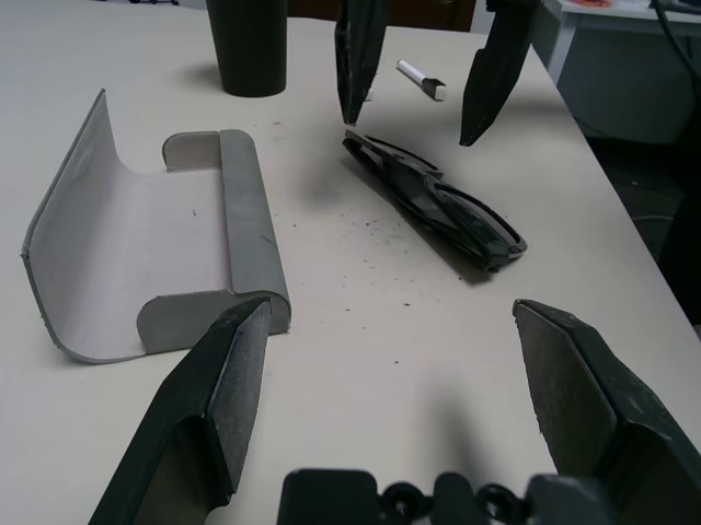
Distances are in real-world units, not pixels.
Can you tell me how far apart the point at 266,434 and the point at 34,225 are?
0.103 meters

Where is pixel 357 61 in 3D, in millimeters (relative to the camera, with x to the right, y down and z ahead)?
(2, -91, 190)

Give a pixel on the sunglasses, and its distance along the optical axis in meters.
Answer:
[437, 201], 0.224 meters

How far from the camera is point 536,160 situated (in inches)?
12.06

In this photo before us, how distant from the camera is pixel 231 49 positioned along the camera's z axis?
0.356 meters

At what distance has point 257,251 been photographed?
0.179m

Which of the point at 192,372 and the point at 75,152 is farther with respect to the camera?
the point at 75,152

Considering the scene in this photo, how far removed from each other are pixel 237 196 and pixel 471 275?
11.9 centimetres

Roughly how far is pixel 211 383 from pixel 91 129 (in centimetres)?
18.1

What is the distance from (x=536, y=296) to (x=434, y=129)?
0.630 ft

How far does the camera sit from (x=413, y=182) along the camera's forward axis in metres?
0.244

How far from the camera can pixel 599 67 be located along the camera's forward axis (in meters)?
1.549

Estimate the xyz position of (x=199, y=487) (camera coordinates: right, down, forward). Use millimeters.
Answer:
(-28, 41, 78)

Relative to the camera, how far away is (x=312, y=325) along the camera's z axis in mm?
179

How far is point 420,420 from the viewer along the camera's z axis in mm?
147

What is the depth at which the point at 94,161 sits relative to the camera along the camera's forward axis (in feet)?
0.679

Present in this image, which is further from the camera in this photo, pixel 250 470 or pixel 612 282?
pixel 612 282

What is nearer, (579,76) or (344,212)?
(344,212)
